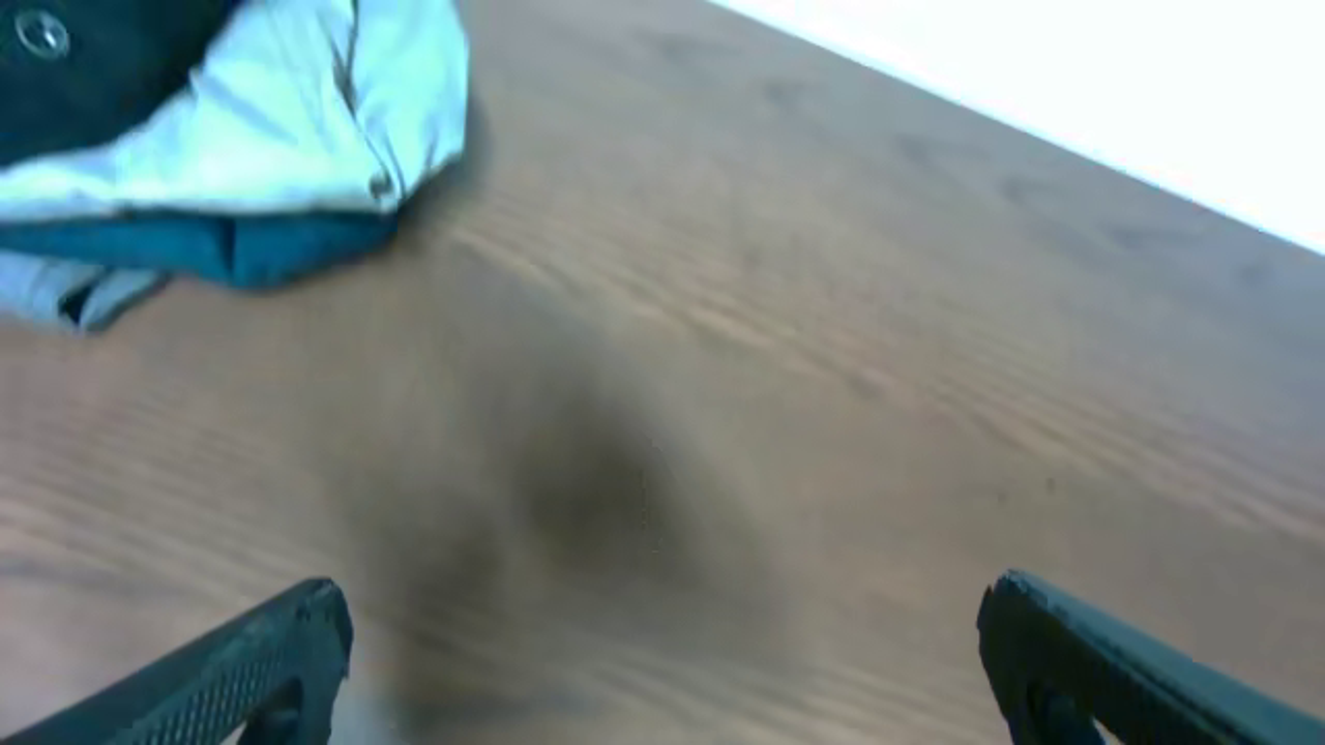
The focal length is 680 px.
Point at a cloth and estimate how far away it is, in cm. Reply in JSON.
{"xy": [71, 296], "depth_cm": 25.2}
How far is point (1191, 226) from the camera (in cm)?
58.9
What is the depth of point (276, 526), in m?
0.245
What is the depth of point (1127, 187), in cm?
59.2
